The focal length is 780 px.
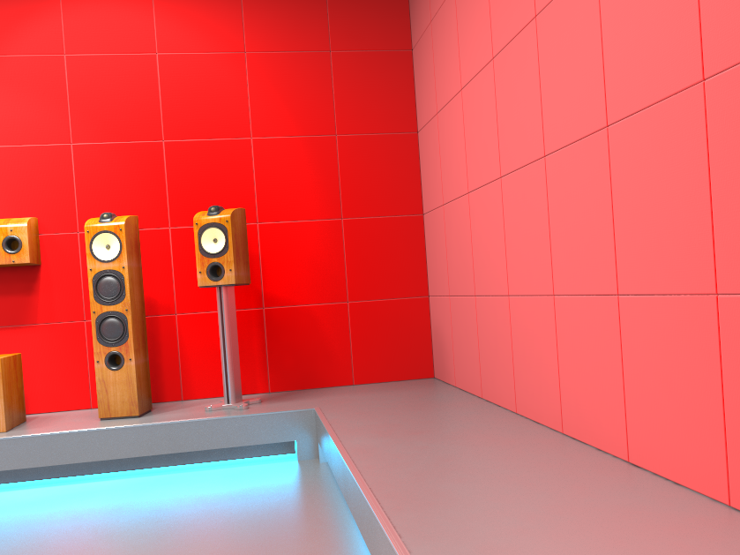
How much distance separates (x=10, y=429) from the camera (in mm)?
3872

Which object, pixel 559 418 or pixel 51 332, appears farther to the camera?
pixel 51 332

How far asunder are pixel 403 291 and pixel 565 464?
8.18 ft

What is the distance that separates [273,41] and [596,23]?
2.71m

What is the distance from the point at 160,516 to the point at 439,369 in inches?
80.5

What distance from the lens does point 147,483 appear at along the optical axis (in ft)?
11.8

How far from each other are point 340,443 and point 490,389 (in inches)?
38.9

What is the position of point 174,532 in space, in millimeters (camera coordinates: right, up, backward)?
(-699, -911, -2791)

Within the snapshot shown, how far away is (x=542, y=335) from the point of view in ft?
9.59

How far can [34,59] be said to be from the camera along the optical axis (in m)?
4.46

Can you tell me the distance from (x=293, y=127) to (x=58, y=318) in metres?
1.72

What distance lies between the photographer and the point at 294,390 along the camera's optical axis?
4.63 m

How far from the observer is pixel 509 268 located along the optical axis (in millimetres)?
3257

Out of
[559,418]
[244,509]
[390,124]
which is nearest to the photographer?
[559,418]

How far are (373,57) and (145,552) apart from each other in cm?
320

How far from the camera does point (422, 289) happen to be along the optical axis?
15.6ft

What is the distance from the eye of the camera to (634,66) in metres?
2.13

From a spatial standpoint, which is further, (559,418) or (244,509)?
(244,509)

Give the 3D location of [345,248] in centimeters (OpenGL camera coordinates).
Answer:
(-15, 17, -470)

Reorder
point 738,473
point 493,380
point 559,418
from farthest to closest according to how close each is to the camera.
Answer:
1. point 493,380
2. point 559,418
3. point 738,473

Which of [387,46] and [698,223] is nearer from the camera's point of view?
[698,223]

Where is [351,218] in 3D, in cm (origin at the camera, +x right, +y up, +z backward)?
(-11, 35, -471)

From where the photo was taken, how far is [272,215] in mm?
4638
